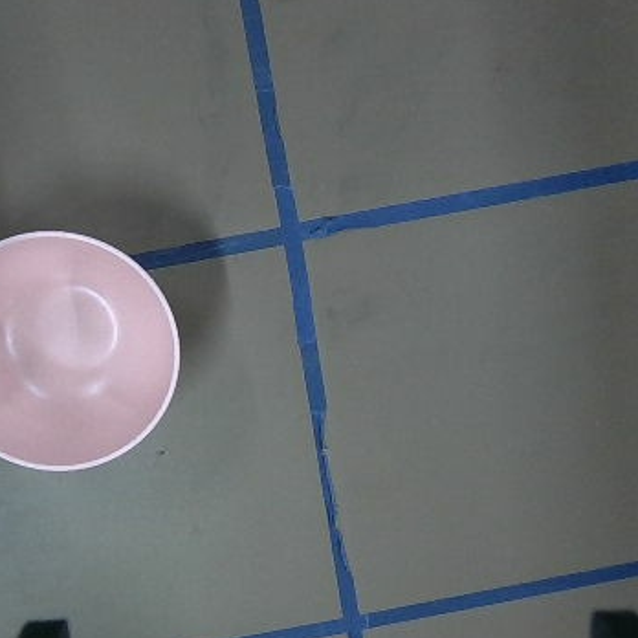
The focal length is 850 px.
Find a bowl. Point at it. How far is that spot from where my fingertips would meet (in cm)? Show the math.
Where the fingertips would meet: pixel (325, 635), depth ≈ 16.0 cm
Bowl: pixel (52, 336), depth ≈ 46.1 cm
Forward = object depth − fingertip depth = 46.1 − 16.0 = 30.1 cm
Right of the fingertips ≈ -12.5 cm
Down from the fingertips ≈ -5.4 cm
Total distance = √(forward² + right² + down²) = √(30.1² + (-12.5)² + (-5.4)²) = 33.0 cm
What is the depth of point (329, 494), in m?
0.492
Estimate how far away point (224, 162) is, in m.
0.448
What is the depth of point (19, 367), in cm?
46.5
